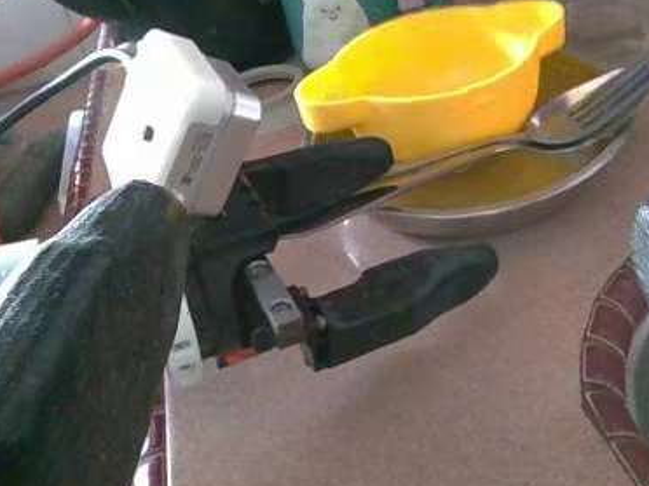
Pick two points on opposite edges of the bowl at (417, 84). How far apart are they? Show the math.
Physical size ≈ 13.7 cm
Opposite edges: (303, 118), (563, 43)
Size in pixels = √((563 − 303)² + (118 − 43)²) = 271 px
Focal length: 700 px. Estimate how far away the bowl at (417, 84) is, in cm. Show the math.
Distance from the camera = focal length × physical size / size in pixels = 700 × 13.7 / 271 = 35.4 cm
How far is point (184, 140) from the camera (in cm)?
19.0
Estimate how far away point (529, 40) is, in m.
0.373
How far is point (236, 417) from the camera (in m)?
0.262
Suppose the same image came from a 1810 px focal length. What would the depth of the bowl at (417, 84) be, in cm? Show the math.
Distance from the camera = focal length × physical size / size in pixels = 1810 × 13.7 / 271 = 91.5 cm
